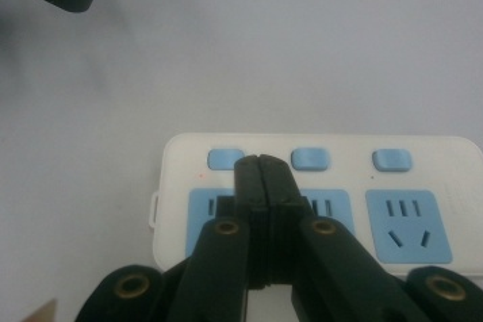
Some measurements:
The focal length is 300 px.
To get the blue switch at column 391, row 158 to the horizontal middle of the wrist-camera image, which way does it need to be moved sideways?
Left.
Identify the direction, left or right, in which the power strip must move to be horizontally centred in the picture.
Left.
